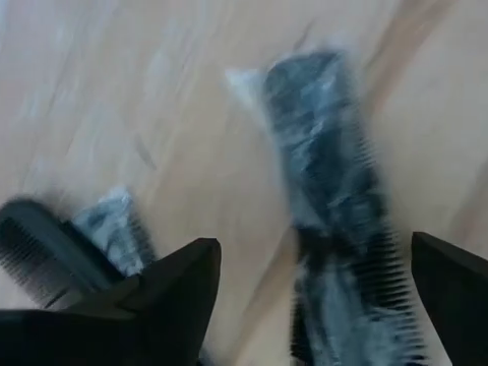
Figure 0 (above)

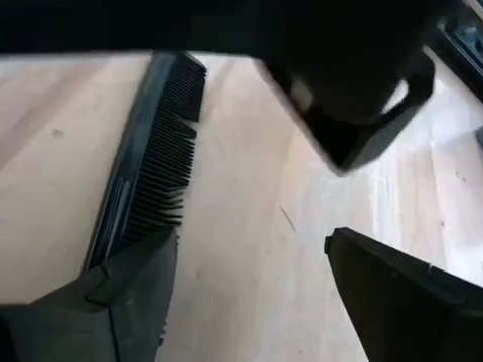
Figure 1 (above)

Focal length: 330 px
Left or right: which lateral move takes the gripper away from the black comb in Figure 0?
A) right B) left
A)
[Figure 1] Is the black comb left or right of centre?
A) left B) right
A)
